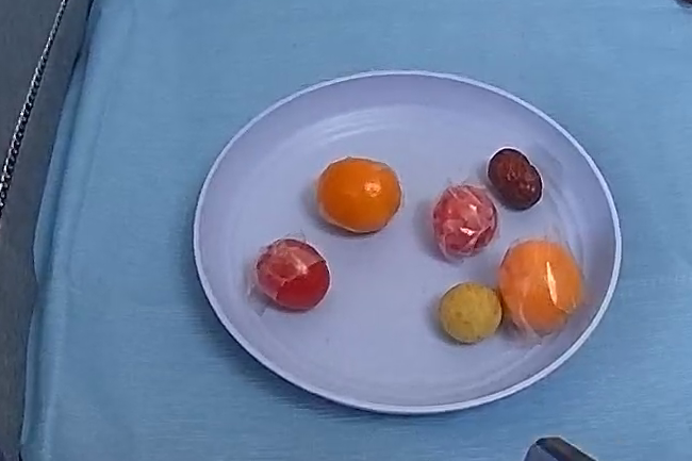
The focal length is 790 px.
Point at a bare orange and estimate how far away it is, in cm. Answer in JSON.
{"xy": [358, 194], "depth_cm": 37.4}
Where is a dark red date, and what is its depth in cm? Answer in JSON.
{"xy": [513, 177], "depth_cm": 38.3}
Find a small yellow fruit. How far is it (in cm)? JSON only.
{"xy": [470, 312], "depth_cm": 33.8}
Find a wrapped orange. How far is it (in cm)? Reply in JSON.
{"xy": [539, 283], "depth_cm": 32.8}
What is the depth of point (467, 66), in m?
0.463
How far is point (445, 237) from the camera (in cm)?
36.4
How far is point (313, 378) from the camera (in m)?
0.339
